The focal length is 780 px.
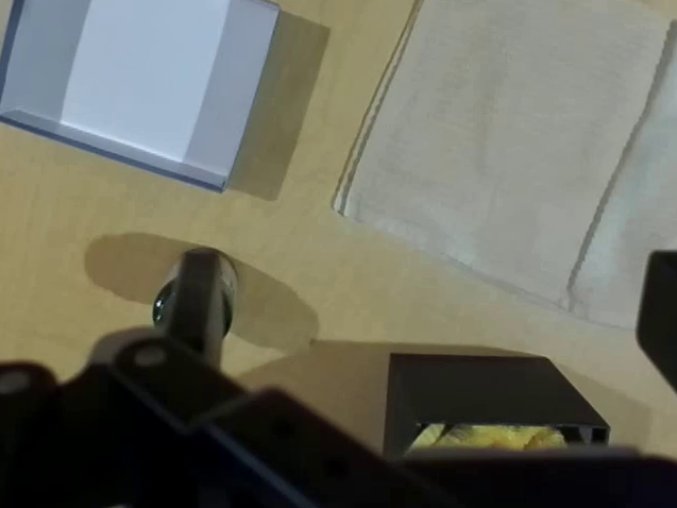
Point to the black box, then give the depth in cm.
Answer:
(478, 391), 53.4 cm

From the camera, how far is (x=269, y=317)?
57.5cm

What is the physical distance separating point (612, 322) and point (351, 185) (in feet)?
0.721

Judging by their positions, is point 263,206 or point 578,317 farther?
point 578,317

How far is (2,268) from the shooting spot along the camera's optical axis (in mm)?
550

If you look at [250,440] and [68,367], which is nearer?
[250,440]

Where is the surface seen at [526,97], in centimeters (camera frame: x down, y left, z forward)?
(-10.9, -13.0, 54.5)

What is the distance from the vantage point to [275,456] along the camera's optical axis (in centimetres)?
8.8

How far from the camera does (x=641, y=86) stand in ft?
1.804

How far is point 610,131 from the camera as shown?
55.6cm

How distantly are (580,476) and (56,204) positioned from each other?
19.86 inches

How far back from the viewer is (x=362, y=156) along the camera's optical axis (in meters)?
0.545

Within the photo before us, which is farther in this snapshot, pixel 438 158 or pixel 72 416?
pixel 438 158

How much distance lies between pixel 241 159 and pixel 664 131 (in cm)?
29.7

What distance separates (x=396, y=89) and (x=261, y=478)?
0.474 meters

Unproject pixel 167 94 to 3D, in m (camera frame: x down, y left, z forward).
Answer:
(-0.111, 0.119, 0.527)

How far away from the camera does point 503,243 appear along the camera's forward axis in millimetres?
570

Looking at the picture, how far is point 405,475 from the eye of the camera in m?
0.085

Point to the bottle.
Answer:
(163, 307)
